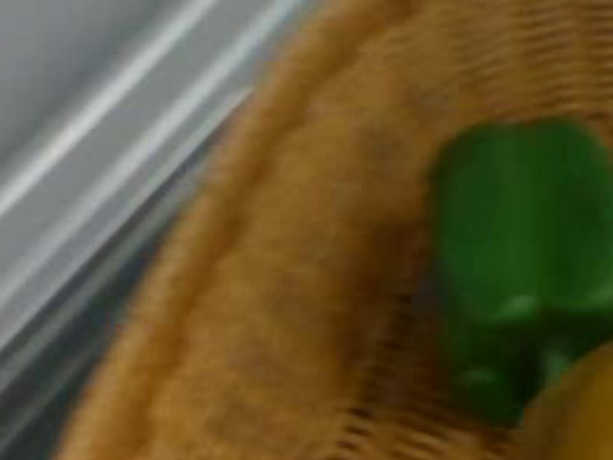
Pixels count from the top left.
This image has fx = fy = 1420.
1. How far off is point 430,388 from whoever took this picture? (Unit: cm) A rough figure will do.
43 centimeters
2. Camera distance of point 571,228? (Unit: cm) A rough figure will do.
38 centimeters
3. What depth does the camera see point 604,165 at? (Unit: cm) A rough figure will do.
39 centimeters
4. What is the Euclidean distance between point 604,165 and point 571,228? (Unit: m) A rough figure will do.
0.02 meters
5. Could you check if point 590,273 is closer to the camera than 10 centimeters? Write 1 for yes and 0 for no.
0
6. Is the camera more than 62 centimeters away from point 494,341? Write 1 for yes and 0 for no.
0
